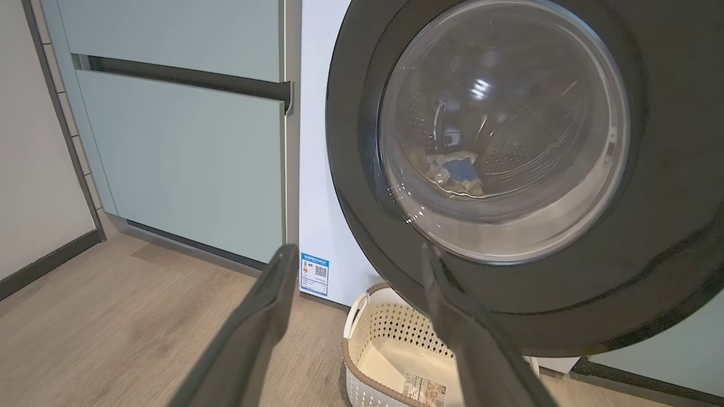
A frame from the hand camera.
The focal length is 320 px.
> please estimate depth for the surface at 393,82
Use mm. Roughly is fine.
~466 millimeters
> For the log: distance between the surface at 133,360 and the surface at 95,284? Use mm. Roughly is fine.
~296 millimeters
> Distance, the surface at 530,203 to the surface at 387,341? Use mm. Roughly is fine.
~401 millimeters
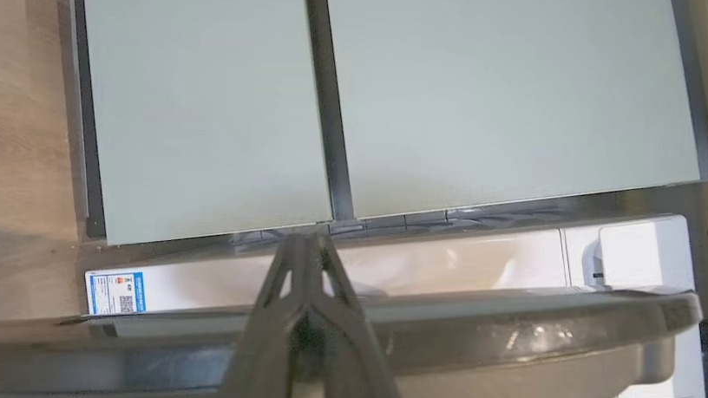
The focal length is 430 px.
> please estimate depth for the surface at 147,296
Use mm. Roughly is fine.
~602 millimeters
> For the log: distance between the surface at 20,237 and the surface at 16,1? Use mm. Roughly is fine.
~394 millimeters
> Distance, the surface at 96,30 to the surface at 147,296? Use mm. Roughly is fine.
~436 millimeters
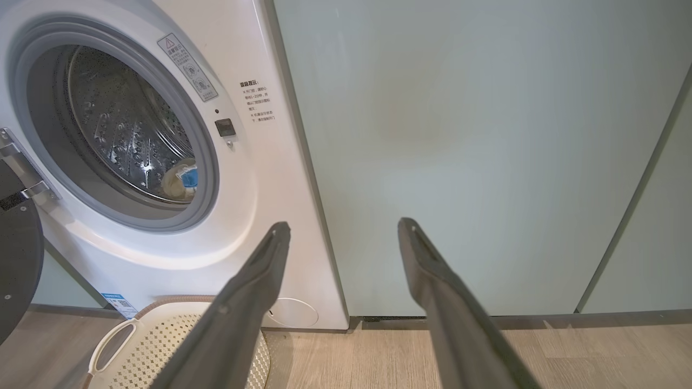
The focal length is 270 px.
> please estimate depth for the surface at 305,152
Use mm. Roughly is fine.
~342 millimeters
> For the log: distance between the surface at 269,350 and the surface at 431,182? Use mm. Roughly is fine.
~500 millimeters
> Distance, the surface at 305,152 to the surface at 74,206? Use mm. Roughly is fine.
~467 millimeters
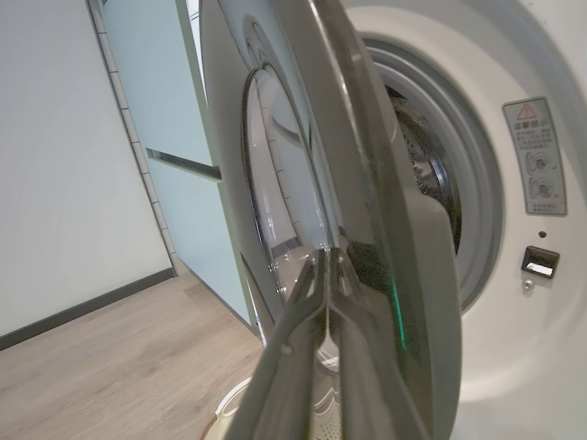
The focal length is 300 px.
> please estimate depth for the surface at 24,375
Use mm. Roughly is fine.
~883 millimeters
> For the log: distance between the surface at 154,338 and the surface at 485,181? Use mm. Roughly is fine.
~980 millimeters
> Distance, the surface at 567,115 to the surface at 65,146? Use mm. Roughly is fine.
~1174 millimeters
